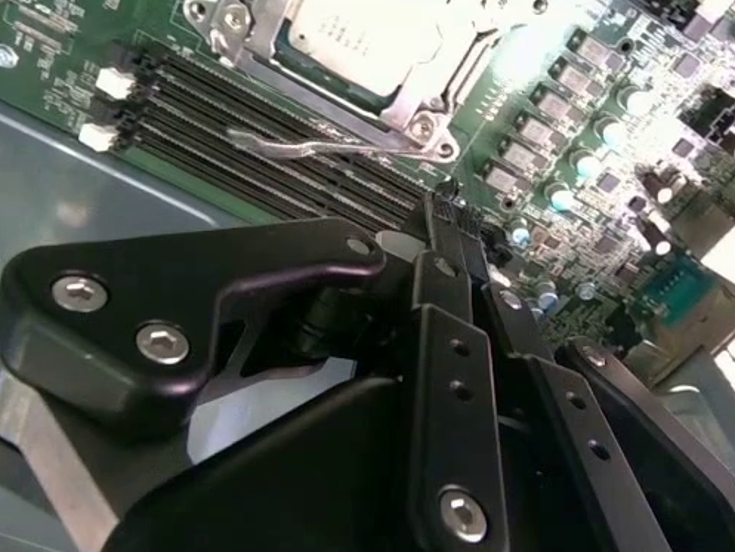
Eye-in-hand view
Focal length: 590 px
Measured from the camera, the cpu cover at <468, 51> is 7in away.
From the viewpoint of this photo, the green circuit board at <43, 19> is 8in away.
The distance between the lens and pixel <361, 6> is 7in.
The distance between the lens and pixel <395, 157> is 8in.
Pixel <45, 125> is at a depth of 8in.
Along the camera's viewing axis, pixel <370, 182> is 8in out.
